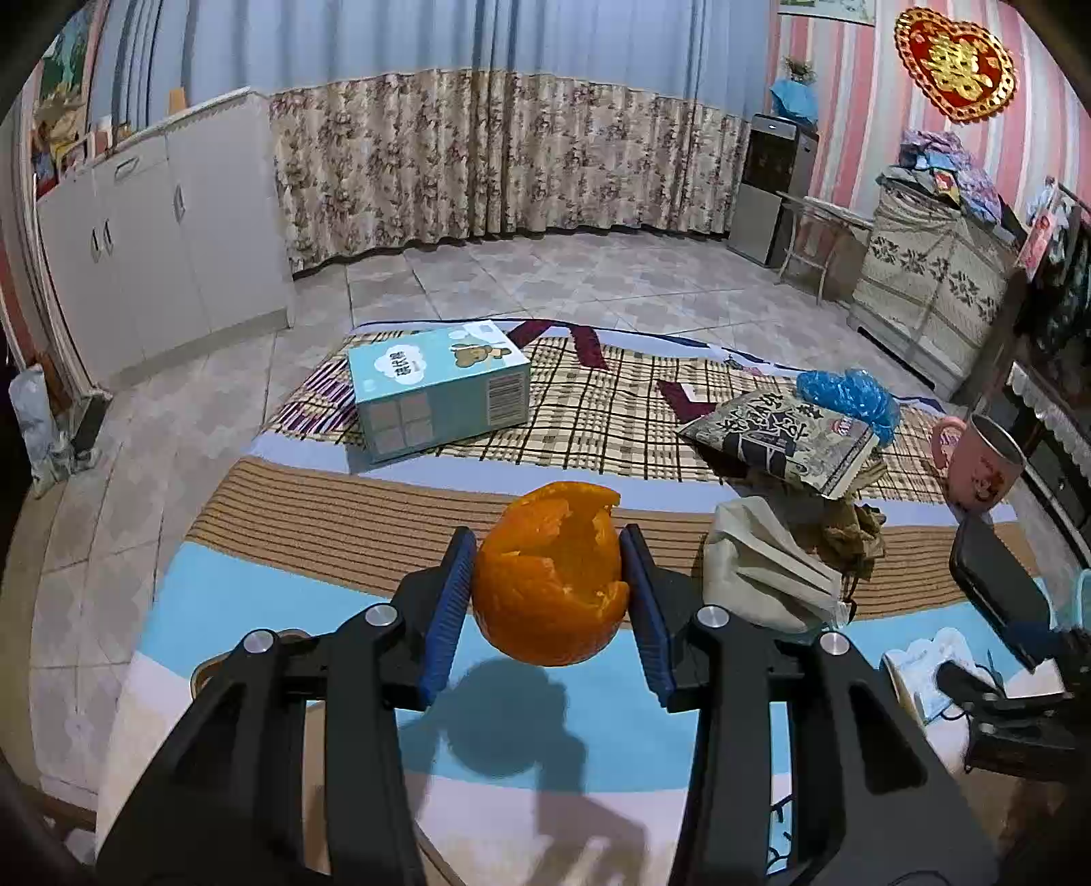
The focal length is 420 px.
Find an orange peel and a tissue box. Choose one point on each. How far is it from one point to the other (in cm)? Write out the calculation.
Orange peel: pixel (551, 574), depth: about 9.2 cm
Tissue box: pixel (437, 387), depth: about 23.4 cm
Offset in the image plane: about 8.6 cm
Depth offset = 23.4 - 9.2 = 14.2 cm
Straight-line distance = sqrt(offset in the image plane^2 + depth offset^2) = sqrt(8.6^2 + 14.2^2) = 16.6 cm
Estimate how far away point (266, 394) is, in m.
1.05
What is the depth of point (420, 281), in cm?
165.1
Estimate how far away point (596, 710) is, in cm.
14.7
